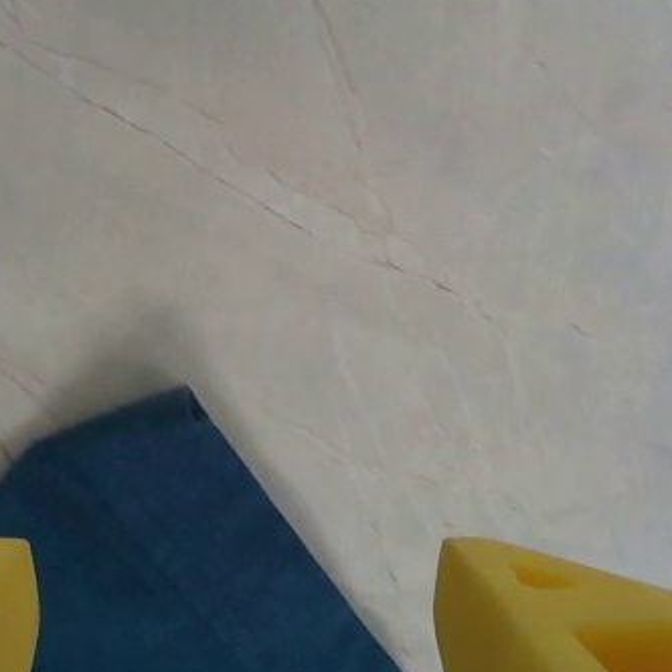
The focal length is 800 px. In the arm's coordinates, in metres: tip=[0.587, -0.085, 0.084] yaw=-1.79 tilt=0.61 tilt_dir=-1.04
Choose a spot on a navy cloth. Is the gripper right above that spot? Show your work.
Navy cloth: pixel (197, 640)
Where the gripper would land: (95, 466)
Offset right in the image ≈ 0.021 m
Offset up in the image ≈ -0.037 m
Image right, in the arm's axes = (cos(yaw), sin(yaw)) = (cos(-1.79), sin(-1.79)) = (-0.217, -0.976)
Image up, in the arm's axes = (-sin(yaw), cos(yaw)) = (0.976, -0.217)
Move = offset right * image right + offset up * image up = 0.021 * (-0.217, -0.976) + (-0.037) * (0.976, -0.217) = (-0.041, -0.012) m
Target = tip + move = (0.587, -0.085) + (-0.041, -0.012) = (0.546, -0.097) m
Length of the move = sqrt((-0.041)^2 + (-0.012)^2) = 0.043 m
Lined up (within 0.02 m)? 0.043 >= 0.02, so no
